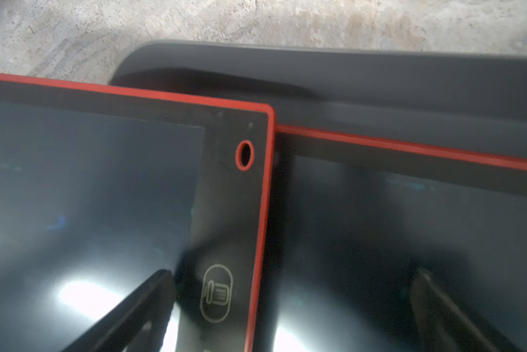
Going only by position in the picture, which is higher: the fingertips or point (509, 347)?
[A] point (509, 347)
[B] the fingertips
[B] the fingertips
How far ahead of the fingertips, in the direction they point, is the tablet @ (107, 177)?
0.023 meters
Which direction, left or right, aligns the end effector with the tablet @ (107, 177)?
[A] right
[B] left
[B] left
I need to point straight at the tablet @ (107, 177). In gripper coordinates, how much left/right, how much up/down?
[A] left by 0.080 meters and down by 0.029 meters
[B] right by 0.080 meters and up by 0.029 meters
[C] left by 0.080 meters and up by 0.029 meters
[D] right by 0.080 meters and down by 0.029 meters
[C] left by 0.080 meters and up by 0.029 meters
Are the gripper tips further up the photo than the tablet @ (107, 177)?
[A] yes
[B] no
[B] no
